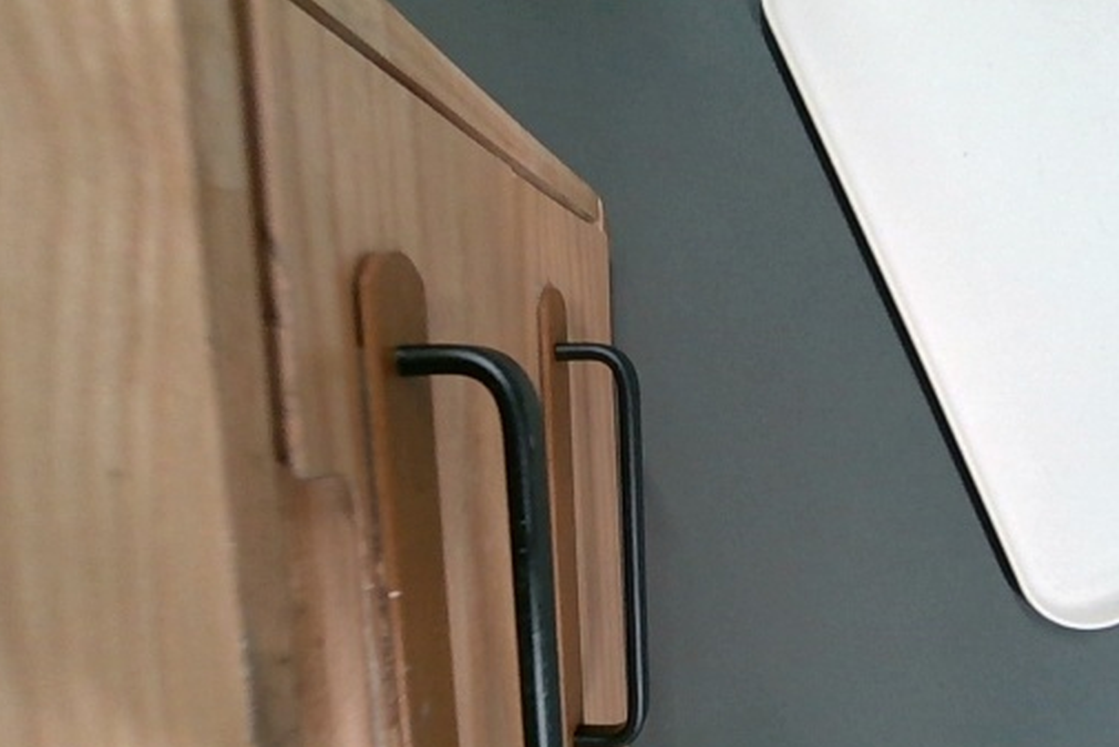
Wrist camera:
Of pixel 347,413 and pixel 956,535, pixel 956,535 is lower.
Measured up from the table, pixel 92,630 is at 34 cm.
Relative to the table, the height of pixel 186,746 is 34 cm.
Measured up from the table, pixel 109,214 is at 34 cm.
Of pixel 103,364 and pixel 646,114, pixel 103,364 is higher.
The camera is 46 cm above the table.
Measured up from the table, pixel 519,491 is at 28 cm.
